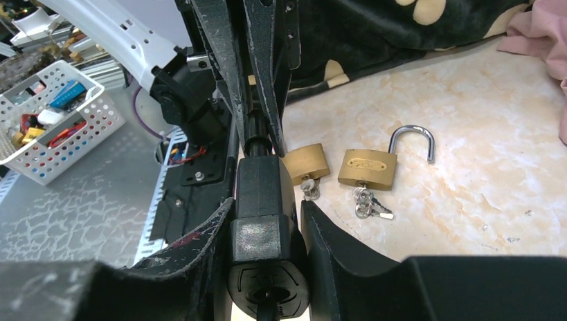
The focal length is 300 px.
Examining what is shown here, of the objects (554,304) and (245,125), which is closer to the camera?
(554,304)

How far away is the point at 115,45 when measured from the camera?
14.98 inches

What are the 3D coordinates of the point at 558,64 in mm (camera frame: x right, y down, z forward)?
(355, -124, 386)

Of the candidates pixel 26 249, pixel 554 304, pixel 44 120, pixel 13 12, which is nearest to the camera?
pixel 554 304

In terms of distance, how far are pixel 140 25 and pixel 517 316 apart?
0.46 m

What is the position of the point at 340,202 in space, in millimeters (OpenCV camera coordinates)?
(72, 53, 377)

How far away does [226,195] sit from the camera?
43.1 cm

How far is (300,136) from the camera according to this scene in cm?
46.9

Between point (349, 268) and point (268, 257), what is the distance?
0.03m

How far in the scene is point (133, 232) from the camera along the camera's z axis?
0.43 m

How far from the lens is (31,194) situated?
54.6cm

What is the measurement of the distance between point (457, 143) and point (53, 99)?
844mm

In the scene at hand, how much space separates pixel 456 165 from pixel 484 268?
38.4cm

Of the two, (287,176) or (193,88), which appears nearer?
(287,176)

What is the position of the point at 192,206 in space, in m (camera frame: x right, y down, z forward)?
(-0.132, 0.067, 0.431)

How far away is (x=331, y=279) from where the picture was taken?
72 millimetres

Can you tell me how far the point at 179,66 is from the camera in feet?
1.34

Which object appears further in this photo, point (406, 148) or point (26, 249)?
point (26, 249)

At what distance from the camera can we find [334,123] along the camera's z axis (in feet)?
1.53

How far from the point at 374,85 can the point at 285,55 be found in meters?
0.34

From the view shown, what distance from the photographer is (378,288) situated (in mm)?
44

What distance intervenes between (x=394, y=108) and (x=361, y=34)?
124mm

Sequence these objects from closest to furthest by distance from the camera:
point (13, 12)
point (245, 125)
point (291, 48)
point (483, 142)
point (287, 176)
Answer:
point (287, 176) → point (245, 125) → point (291, 48) → point (483, 142) → point (13, 12)
